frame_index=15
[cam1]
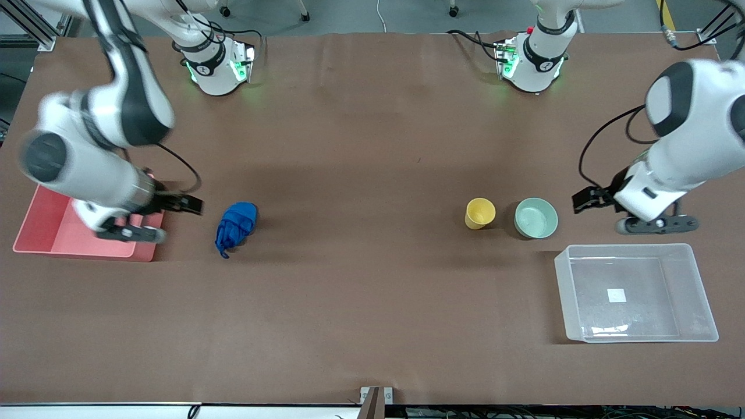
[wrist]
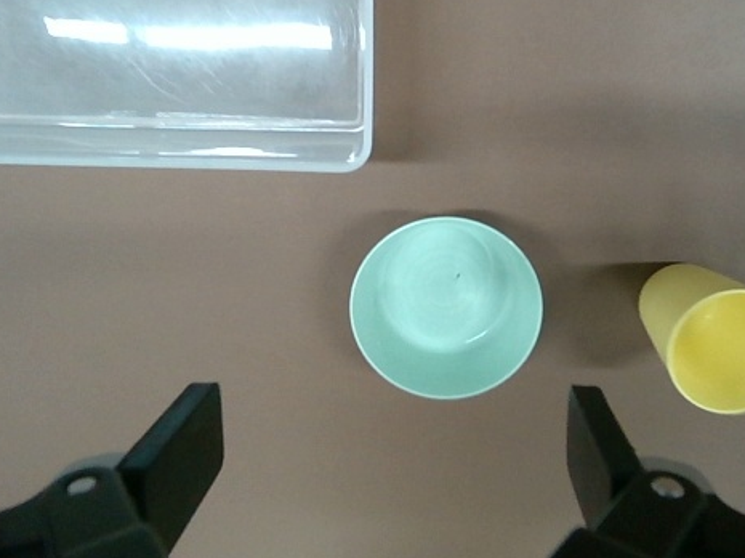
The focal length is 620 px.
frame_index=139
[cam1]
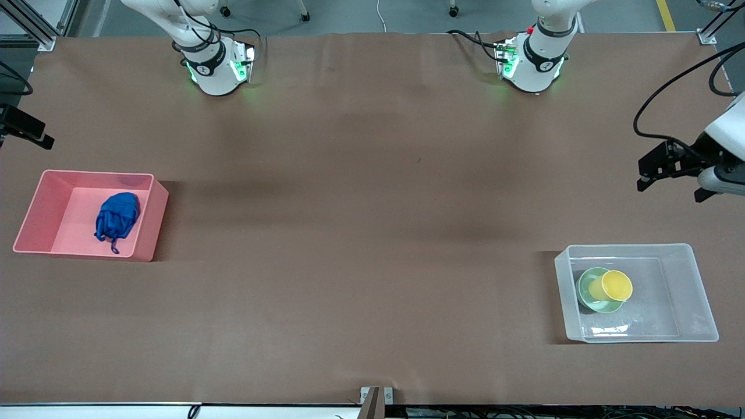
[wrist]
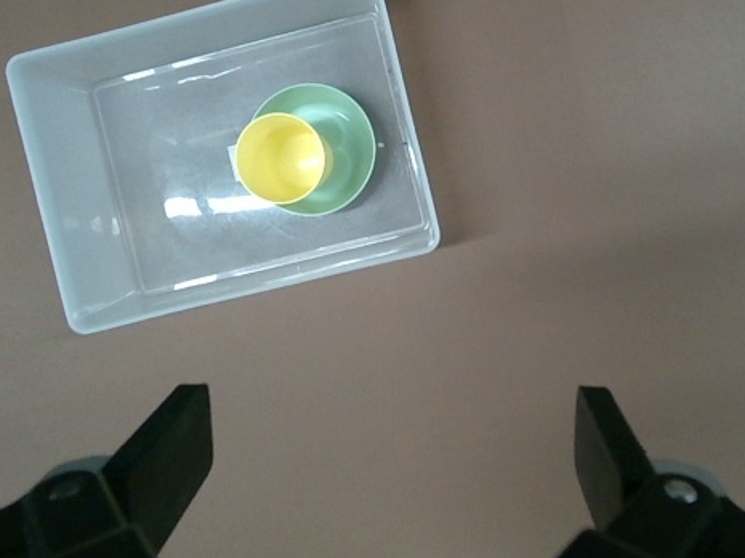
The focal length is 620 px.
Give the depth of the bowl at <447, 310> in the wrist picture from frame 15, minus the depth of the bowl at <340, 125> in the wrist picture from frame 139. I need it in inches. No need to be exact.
-6

